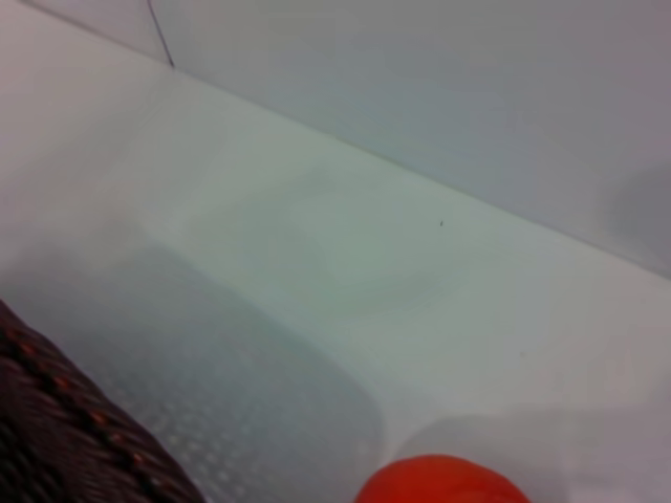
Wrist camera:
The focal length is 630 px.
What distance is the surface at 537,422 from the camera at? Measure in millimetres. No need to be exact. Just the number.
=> 362
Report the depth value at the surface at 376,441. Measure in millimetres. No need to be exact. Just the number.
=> 367
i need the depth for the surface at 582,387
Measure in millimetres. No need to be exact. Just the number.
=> 370
